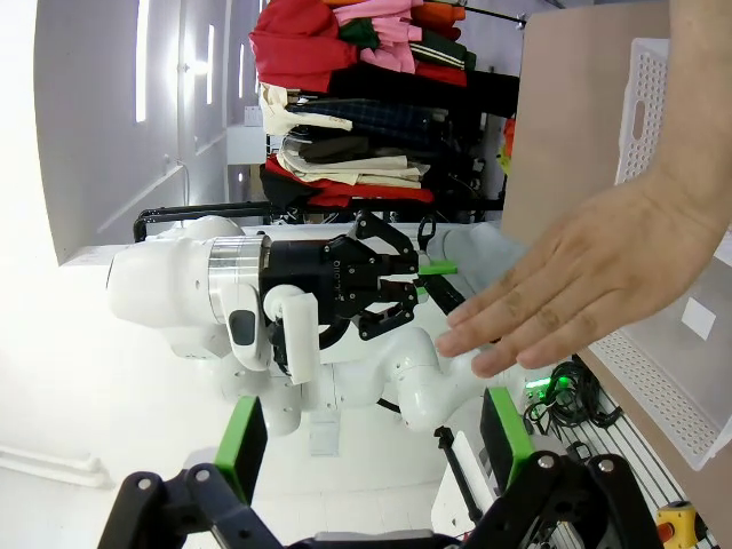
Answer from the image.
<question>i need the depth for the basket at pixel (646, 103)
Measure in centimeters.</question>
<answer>roughly 41.0cm</answer>
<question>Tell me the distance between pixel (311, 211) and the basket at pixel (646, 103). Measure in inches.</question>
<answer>roughly 68.6in</answer>
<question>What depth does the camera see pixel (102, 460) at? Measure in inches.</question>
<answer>roughly 90.8in</answer>
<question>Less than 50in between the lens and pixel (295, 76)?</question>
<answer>no</answer>
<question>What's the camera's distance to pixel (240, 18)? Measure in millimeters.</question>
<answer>roughly 5213mm</answer>
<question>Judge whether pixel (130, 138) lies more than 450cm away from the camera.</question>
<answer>no</answer>
